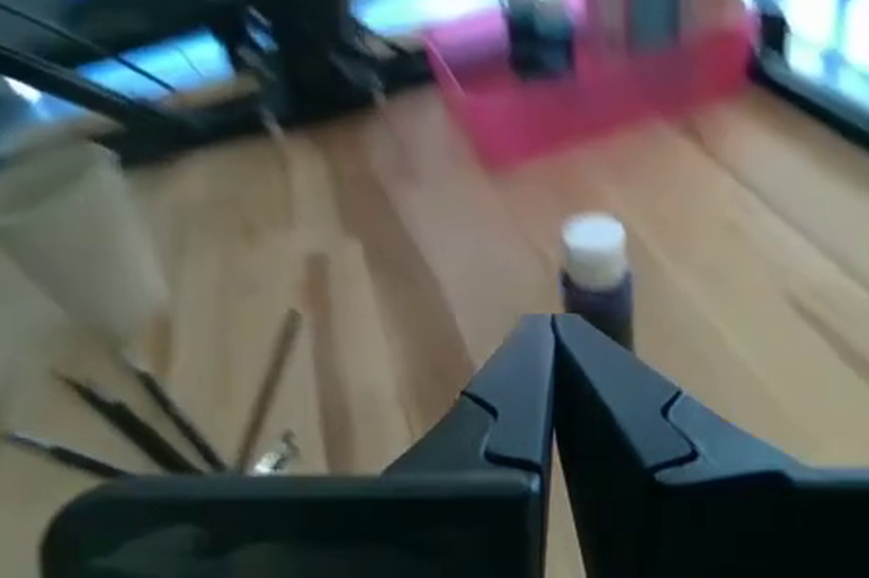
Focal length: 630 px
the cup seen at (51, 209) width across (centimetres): 7.9
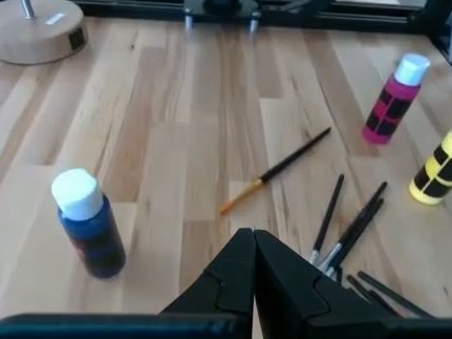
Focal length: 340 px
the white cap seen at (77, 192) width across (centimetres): 2.5
